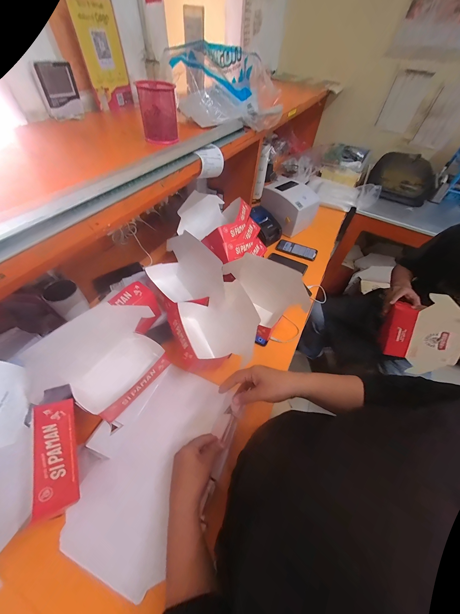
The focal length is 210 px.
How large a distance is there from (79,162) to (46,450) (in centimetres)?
71.1

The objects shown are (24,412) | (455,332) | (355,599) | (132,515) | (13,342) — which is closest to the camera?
(24,412)

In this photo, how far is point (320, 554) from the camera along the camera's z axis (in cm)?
34.7

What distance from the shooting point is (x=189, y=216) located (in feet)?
2.396

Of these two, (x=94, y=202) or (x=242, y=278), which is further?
(x=242, y=278)

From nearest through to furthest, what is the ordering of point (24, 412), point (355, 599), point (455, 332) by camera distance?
point (24, 412) < point (355, 599) < point (455, 332)

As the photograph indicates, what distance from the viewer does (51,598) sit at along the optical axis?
1.111ft

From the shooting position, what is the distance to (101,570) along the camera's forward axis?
0.354 m

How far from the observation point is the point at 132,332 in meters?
0.525

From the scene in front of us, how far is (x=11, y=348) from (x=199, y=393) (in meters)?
0.447

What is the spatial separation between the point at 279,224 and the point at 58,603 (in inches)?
44.83

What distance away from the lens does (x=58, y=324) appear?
0.606 m

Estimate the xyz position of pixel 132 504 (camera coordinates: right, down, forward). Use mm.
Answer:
(-192, 389, 422)

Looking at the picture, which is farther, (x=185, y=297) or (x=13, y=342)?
(x=185, y=297)

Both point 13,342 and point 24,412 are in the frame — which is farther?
point 13,342

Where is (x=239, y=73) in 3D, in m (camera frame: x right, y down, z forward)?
(0.028, -0.659, 0.604)

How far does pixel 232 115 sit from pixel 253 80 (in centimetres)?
14.3

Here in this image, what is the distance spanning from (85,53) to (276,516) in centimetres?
113.7

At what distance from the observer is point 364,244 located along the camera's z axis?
1.437m

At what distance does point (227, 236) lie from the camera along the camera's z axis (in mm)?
653

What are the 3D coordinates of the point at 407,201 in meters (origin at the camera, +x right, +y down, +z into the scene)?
(1.035, -0.614, 1.244)

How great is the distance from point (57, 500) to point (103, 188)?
497 millimetres

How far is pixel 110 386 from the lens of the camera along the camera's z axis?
20.31 inches
